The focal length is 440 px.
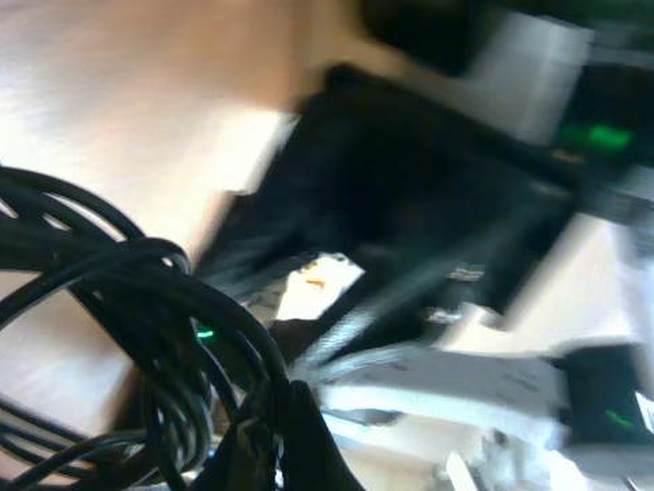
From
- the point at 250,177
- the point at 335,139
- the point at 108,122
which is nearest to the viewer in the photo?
the point at 335,139

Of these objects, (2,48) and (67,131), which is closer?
(2,48)

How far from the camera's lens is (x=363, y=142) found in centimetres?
13.4

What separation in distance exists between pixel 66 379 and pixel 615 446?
1.279ft

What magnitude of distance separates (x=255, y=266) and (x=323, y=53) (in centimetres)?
68.0

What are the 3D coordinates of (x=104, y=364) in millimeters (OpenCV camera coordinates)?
(-167, 90, 318)

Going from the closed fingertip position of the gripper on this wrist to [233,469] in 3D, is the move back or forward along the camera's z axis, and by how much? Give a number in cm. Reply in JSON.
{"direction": "back", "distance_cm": 3.6}

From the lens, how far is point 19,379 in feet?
0.73

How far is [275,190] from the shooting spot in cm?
13.0

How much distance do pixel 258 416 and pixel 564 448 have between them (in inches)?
14.28

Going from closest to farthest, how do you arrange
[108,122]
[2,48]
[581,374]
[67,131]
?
[2,48], [67,131], [108,122], [581,374]

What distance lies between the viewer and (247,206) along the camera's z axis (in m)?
0.13

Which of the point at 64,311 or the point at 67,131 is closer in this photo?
the point at 67,131

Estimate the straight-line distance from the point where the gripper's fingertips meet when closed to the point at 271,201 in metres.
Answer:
0.06

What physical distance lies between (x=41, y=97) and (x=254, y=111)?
15.83 inches

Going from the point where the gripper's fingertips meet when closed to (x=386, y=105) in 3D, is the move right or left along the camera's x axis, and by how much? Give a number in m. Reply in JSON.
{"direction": "right", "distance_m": 0.026}

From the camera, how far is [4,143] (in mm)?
174

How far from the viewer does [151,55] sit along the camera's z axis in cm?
27.7

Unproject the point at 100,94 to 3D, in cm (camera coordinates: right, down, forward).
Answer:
(-12.5, -8.3, 23.2)

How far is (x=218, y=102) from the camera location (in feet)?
1.40

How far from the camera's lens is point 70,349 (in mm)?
264

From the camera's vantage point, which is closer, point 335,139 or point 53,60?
point 335,139

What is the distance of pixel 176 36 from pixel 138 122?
0.241 ft

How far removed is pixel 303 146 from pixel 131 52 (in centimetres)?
18.3

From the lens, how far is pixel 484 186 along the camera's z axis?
0.12 m

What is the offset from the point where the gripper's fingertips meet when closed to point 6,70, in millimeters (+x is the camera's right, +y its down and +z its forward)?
(-120, -105, 72)

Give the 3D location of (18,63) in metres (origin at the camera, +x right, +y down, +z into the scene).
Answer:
(-0.128, -0.076, 0.172)
